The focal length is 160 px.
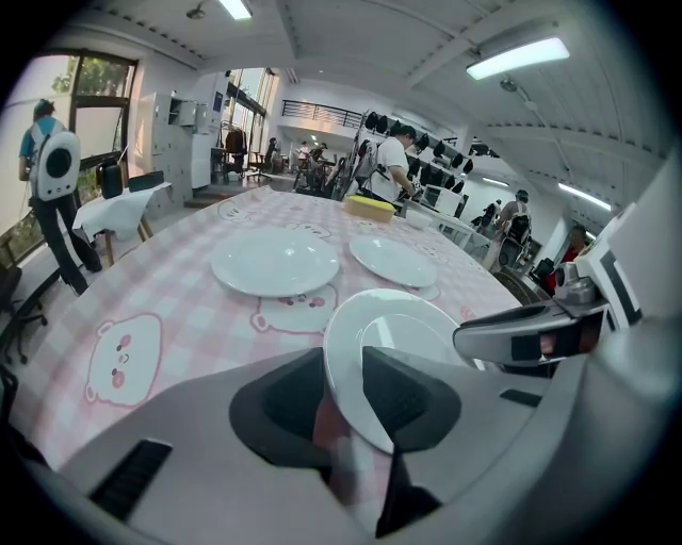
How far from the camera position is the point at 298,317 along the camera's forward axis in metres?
0.135

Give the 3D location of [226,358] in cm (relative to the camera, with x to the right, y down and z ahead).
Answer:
(-7.7, 5.9, 8.7)

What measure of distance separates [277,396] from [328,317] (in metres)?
0.085

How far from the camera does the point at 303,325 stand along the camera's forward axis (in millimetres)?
130

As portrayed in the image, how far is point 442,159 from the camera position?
2155mm

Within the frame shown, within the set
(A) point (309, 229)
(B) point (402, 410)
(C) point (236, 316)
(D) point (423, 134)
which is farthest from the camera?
(D) point (423, 134)

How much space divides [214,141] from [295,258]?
13.708ft

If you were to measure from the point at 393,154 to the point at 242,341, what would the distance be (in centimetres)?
175.5

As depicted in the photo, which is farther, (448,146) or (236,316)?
(448,146)

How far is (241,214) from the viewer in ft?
0.973

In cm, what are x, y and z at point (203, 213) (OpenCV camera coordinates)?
(-23.5, -9.8, 21.7)

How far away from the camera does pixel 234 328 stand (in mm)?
108

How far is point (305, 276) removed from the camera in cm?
17.6

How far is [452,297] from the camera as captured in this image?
223 mm

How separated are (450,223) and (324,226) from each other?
1590mm

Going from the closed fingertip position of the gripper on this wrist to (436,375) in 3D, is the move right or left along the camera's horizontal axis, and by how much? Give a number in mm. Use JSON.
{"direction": "right", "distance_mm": 38}

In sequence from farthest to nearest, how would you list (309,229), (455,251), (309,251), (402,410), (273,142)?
(273,142) > (455,251) > (309,229) > (309,251) > (402,410)

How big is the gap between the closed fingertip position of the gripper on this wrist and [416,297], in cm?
9.4

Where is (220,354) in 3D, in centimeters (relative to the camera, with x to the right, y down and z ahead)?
(-8.2, 5.8, 8.7)

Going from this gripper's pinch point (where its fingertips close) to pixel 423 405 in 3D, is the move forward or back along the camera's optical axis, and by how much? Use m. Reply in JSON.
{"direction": "back", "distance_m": 0.056}

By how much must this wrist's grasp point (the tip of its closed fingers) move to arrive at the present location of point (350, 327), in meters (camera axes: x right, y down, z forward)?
(0.000, -0.005, 0.022)

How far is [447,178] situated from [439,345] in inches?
125.97

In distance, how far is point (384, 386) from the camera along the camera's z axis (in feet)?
0.269

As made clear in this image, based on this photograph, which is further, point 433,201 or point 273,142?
point 273,142

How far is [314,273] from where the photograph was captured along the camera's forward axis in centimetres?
18.4

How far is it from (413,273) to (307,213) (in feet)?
0.959

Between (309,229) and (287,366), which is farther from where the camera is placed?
(309,229)
